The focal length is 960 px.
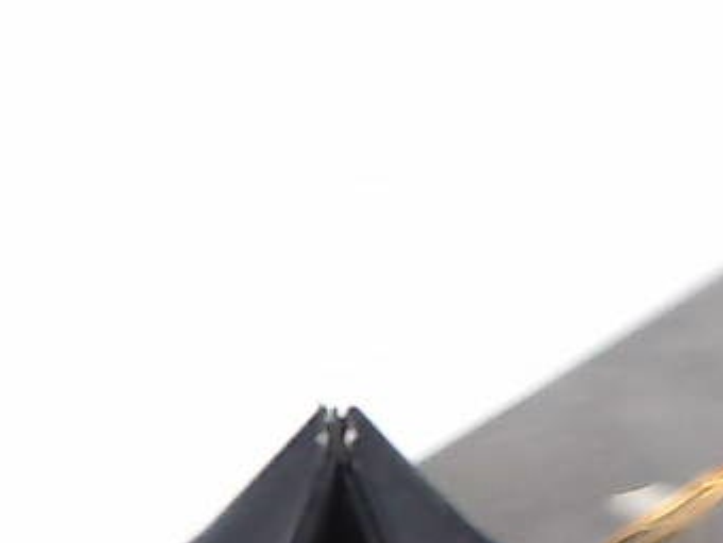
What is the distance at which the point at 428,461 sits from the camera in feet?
3.009

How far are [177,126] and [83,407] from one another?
0.237 metres

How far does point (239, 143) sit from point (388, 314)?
0.220 metres

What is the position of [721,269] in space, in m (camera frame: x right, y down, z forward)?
(0.412, -0.003, 1.119)

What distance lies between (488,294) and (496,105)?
0.187 meters

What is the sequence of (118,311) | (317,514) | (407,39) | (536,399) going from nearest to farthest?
(317,514)
(118,311)
(407,39)
(536,399)

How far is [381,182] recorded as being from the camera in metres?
0.880

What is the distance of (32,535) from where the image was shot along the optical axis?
2.495 ft

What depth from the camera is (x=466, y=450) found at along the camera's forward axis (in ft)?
2.995

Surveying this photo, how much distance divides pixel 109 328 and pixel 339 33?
0.319 meters

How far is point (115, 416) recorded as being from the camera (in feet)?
2.565

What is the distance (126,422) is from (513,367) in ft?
1.328

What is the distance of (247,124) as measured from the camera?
802 millimetres

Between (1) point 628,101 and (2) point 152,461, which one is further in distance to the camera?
(1) point 628,101

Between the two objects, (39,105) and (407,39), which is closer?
(39,105)

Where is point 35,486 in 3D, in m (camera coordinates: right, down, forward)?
(-0.255, 0.168, 0.756)

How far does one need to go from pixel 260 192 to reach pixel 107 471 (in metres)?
0.261

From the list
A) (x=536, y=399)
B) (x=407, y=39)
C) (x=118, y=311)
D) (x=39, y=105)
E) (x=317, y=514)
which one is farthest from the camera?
(x=536, y=399)

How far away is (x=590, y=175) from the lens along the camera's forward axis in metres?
1.009

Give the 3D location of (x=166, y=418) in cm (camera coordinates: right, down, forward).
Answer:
(-16.2, 12.2, 80.6)

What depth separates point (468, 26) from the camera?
903 mm

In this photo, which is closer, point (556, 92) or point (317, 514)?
point (317, 514)

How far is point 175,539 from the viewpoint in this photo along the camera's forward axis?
0.824 metres
